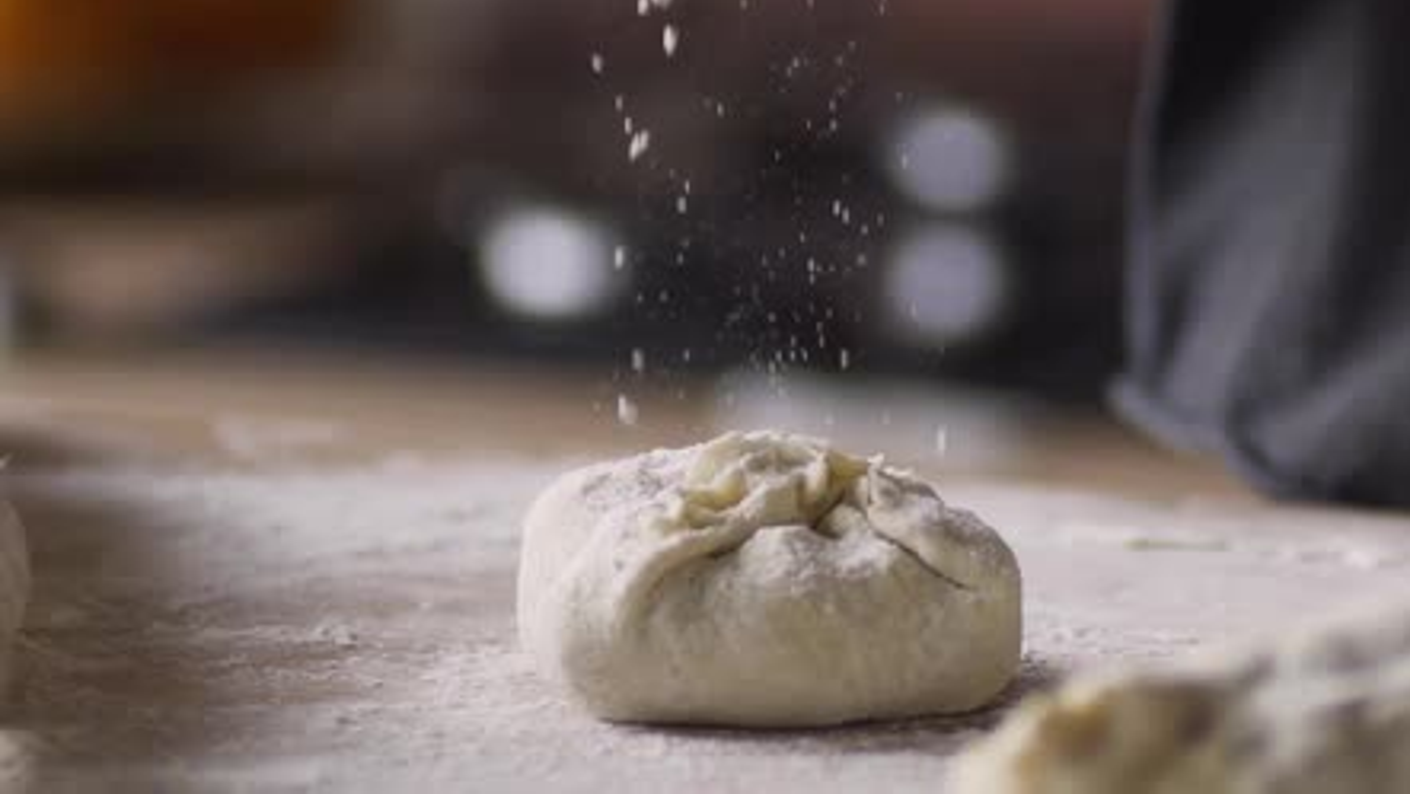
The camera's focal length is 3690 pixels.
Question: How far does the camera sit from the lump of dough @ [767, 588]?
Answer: Relative to the camera, the lump of dough @ [767, 588] sits at a depth of 72.3 cm.

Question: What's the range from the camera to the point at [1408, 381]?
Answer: The depth of the point at [1408, 381] is 91.6 cm.

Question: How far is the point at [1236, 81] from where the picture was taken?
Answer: The estimated depth of the point at [1236, 81] from the camera is 98.9 cm.

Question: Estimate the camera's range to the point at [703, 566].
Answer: The distance between the lens and the point at [703, 566] is 72.8 cm.

